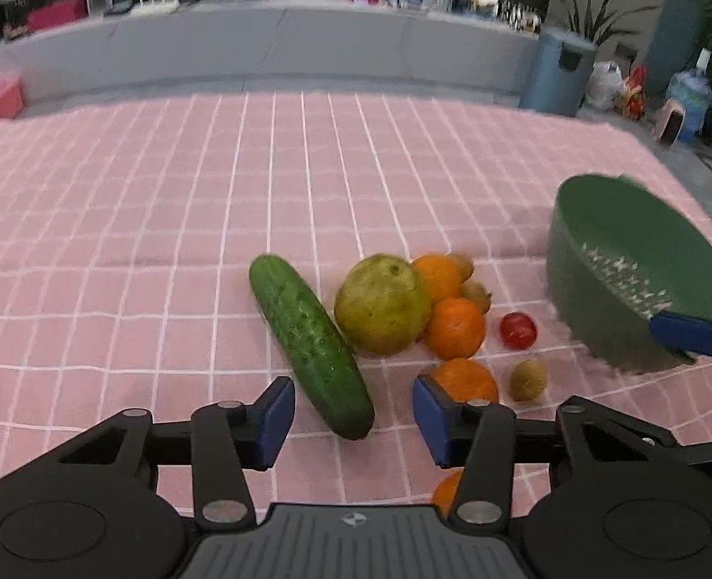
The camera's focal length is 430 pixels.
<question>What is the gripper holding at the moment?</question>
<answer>The gripper isn't holding anything; its jaws are open.</answer>
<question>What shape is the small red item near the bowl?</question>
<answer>It is round, like a little ball.</answer>
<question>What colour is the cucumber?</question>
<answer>The cucumber is dark green.</answer>
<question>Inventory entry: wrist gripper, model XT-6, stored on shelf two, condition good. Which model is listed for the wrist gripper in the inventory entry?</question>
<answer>Model XT-6</answer>
<question>What's the 3D distance the spot at pixel (294, 34) to the cucumber at pixel (309, 345) (centimetres)? Number only.</question>
<answer>159.0</answer>
<question>Looking at this photo, is the bin at pixel (555, 69) farther from the camera than the small red fruit at pixel (518, 331)?</question>
<answer>Yes.</answer>
